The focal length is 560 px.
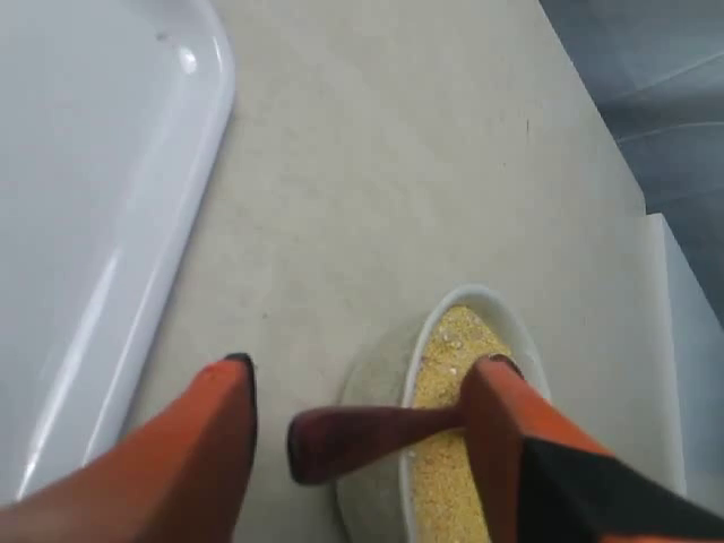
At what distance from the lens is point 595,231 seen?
581mm

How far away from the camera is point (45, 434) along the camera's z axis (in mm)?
133

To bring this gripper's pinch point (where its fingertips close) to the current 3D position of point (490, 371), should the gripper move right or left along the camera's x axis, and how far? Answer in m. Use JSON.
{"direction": "right", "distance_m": 0.023}

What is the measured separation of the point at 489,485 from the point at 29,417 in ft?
0.348

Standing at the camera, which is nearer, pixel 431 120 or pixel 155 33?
pixel 155 33

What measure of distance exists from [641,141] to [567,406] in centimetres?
57.6

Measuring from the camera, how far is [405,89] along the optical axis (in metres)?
0.314

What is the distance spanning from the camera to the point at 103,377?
14.4 cm

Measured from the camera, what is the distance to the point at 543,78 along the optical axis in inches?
20.87

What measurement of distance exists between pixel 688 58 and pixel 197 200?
752 mm

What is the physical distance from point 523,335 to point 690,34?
2.043 ft

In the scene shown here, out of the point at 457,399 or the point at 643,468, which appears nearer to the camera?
the point at 457,399

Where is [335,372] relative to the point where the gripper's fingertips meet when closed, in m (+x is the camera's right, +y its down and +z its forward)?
(-0.012, 0.019, 0.105)

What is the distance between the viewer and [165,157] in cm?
17.3

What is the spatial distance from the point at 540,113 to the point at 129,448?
1.606 feet

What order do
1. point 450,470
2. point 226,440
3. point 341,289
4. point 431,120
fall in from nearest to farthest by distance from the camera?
point 226,440, point 450,470, point 341,289, point 431,120

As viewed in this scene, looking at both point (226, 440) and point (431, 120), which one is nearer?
point (226, 440)

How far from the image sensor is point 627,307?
0.626 m

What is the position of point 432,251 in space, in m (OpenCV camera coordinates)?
(0.040, 0.003, 0.305)

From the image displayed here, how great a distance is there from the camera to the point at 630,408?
1.837ft

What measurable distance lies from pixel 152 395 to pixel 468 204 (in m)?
0.240

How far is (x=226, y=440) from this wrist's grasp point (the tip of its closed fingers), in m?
0.034

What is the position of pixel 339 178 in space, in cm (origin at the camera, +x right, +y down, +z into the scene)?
(-0.9, -3.1, 25.1)

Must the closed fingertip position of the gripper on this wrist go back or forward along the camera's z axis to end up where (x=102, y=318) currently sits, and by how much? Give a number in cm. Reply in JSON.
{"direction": "forward", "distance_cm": 2.9}

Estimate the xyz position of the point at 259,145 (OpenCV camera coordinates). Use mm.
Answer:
(-39, -39, 214)

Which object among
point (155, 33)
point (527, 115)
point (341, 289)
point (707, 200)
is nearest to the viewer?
point (155, 33)

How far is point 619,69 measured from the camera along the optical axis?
75.0 centimetres
